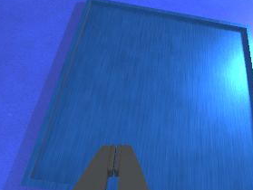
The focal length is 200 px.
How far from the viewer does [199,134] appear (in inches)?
10.19

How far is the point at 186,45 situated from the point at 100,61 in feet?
0.473

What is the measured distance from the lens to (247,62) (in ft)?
1.036

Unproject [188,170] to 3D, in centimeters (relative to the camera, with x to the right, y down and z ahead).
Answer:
(7.5, 9.2, 23.8)

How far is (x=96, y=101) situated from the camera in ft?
0.889

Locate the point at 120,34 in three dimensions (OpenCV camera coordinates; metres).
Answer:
(-0.009, -0.099, 0.324)

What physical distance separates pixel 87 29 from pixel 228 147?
0.897 feet

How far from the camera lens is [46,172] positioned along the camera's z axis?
0.230 metres

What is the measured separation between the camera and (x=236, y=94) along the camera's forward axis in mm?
289

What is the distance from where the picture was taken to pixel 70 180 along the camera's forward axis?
227mm

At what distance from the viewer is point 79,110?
0.868 ft

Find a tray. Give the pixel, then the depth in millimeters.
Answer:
(162, 110), 271 millimeters

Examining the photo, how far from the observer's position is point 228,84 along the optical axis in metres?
0.296
